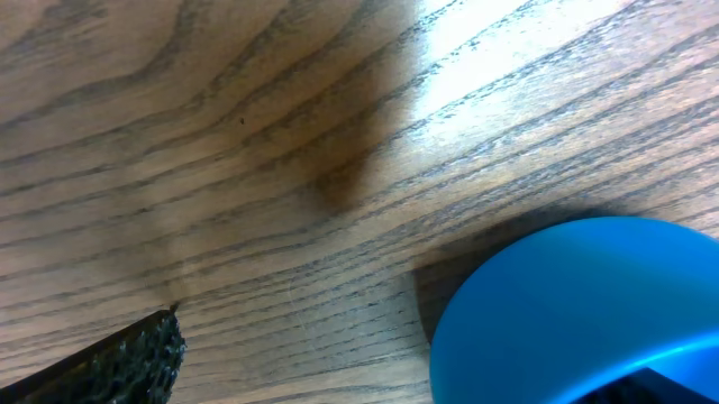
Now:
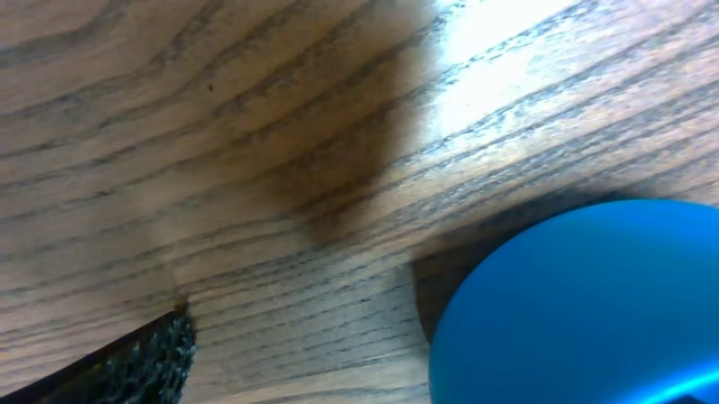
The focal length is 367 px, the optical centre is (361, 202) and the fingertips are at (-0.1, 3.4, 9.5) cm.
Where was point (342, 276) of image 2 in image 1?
[352, 282]
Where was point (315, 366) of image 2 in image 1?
[326, 364]
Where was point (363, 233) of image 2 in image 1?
[371, 245]
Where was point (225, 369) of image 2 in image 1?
[245, 368]
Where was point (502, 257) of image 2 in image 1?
[493, 266]
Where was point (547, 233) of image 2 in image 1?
[532, 245]
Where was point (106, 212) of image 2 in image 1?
[145, 226]
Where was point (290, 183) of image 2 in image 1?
[308, 201]
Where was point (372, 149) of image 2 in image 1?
[380, 172]
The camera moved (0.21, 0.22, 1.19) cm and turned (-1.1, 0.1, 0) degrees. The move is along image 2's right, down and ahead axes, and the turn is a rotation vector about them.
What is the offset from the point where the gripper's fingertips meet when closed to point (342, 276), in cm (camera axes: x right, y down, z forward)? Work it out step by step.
Match in image 1: (352, 282)
Lens distortion: small
With the camera's turn undone = (352, 282) rotated by (1.1, -0.1, 0) degrees = (351, 275)
Parallax in x = 351 - 342 = 9 px, too small to triangulate
Depth by eye ~ 9.2 cm
Right of the camera = (x - centre x) * depth / focal length = (342 - 361) * 9.2 / 367 = -0.5 cm
Down from the camera = (y - centre y) * depth / focal length = (276 - 202) * 9.2 / 367 = 1.9 cm
From the fingertips = (right, down, depth) - fingertips = (-0.5, 1.9, 9.2) - (-0.1, 3.4, 9.5) = (-0.4, -1.5, -0.3) cm
If I closed now, would that point be between the fingertips? maybe
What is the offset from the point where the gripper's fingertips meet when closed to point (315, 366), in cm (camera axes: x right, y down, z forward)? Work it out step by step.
Match in image 1: (326, 364)
Lens distortion: small
With the camera's turn undone = (326, 364) rotated by (1.1, -0.1, 0) degrees = (326, 356)
Parallax in x = 326 - 315 = 11 px
Pixels from centre = 326 - 361 = -35 px
Depth = (focal length * move right - pixels from centre * move ahead) / parallax = (367 * 0.21 - (-35) * 1.19) / 11 = (77.07 - (-41.65)) / 11 = 118.72 / 11 = 10.8 cm
Right of the camera = (x - centre x) * depth / focal length = (315 - 361) * 10.8 / 367 = -1.4 cm
Down from the camera = (y - centre y) * depth / focal length = (366 - 202) * 10.8 / 367 = 4.8 cm
From the fingertips = (right, down, depth) - fingertips = (-1.4, 4.8, 10.8) - (-0.1, 3.4, 9.5) = (-1.3, 1.4, 1.3) cm
If I closed now, would that point be between the fingertips? no
